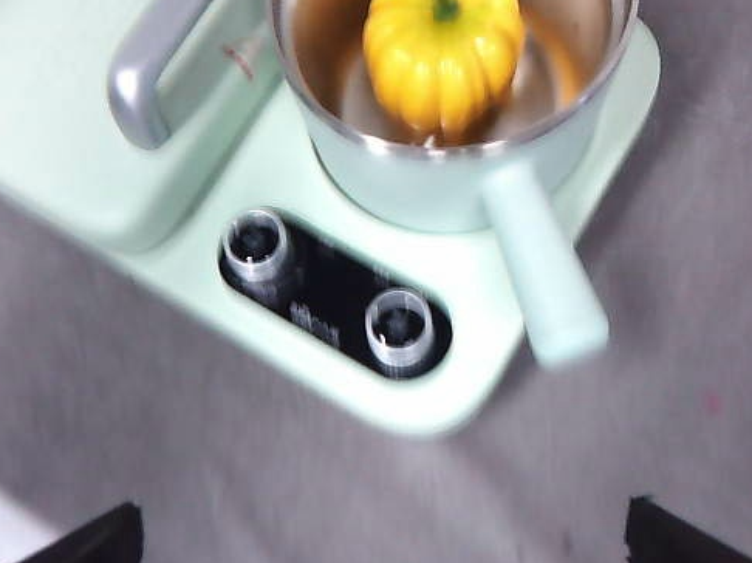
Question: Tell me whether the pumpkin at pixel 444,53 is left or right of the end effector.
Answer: right

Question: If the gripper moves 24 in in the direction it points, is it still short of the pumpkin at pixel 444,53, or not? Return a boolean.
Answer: false

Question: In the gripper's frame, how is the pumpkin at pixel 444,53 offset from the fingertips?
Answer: right by 1.1 in, then up by 3.4 in, then forward by 10.0 in

